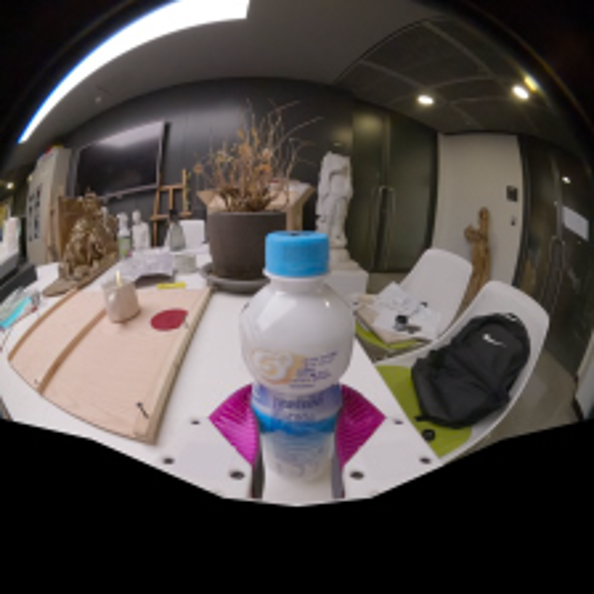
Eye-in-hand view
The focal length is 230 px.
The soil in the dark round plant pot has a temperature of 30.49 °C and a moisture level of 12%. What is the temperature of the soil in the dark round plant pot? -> 30.49 °C
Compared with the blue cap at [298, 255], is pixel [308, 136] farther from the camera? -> Yes.
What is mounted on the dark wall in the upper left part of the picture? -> It is a large flat black screen, like a television.
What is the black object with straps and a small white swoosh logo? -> A black backpack
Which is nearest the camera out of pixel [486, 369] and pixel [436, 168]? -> Pixel [486, 369].
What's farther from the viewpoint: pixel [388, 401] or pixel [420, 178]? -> Pixel [420, 178].
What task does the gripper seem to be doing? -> It seems to be grasping or handling a white plastic bottle at the table.
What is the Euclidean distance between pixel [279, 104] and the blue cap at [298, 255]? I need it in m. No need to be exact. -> 3.0 metres.
